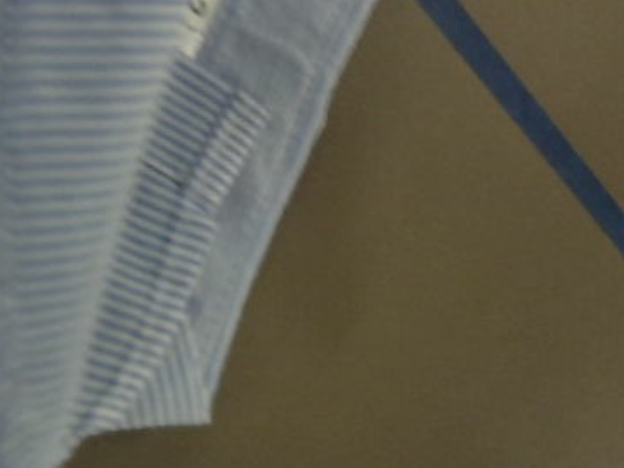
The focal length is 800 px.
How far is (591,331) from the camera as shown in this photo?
0.865 feet

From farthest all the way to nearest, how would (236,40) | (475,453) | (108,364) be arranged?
(475,453) → (236,40) → (108,364)

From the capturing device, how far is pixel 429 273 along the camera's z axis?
223 mm

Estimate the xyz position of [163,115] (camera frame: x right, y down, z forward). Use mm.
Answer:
(-31, -25, 166)

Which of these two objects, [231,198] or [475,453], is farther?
[475,453]

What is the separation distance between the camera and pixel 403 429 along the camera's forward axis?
224mm

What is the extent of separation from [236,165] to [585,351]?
14.4 centimetres

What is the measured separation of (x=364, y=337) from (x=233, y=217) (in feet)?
0.18

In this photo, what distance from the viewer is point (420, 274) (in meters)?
0.22

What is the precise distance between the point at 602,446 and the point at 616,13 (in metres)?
0.14

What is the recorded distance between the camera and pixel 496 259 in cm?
23.6

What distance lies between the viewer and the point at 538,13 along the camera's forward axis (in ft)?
0.77

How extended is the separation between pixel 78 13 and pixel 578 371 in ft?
0.66

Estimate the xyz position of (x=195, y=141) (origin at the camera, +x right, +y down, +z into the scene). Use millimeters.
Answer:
(-25, -20, 170)

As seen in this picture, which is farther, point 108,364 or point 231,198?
point 231,198

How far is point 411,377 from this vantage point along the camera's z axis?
8.81 inches

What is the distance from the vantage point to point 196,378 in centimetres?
17.4

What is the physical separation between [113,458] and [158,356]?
3.0 centimetres

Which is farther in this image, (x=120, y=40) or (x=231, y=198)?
(x=231, y=198)

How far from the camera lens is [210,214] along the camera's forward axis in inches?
6.76

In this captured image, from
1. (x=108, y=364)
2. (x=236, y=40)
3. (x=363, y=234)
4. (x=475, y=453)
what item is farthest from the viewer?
(x=475, y=453)

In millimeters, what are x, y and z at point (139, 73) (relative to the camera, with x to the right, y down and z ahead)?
(-28, -26, 130)

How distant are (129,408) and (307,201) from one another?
0.07 meters
